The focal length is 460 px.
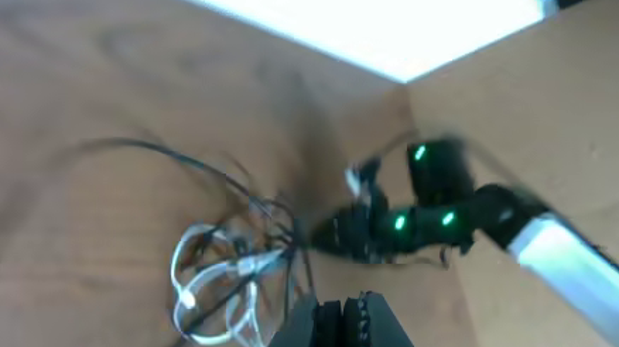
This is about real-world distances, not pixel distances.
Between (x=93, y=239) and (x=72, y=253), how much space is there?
22 mm

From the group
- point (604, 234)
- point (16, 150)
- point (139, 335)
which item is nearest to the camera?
point (16, 150)

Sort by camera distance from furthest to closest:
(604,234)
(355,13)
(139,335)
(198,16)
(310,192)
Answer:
(604,234)
(355,13)
(310,192)
(198,16)
(139,335)

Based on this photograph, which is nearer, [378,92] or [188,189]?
[188,189]

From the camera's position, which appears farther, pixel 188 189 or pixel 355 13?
pixel 355 13

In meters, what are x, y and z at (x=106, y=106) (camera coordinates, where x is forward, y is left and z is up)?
(0.470, 0.201, 0.068)

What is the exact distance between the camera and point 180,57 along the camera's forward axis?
0.568m

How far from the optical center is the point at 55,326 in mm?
378

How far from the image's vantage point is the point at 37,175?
1.314ft

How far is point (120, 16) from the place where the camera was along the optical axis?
515 millimetres

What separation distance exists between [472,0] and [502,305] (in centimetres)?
65.6

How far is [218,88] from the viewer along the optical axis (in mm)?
607

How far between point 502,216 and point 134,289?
0.368 metres

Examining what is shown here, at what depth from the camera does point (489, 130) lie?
1.012 meters

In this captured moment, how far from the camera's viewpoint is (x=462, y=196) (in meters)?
0.509

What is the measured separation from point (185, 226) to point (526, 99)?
790mm

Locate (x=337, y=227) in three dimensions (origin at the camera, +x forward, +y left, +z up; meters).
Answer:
(0.575, -0.036, -0.067)

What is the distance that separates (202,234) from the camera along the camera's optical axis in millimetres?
516

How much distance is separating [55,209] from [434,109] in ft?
2.885

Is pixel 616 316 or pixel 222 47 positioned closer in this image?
pixel 616 316

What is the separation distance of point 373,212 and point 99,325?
0.315m

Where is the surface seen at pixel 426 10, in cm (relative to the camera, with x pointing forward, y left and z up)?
(81.1, -21.3, 29.7)

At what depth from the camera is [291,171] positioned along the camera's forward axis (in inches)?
26.70
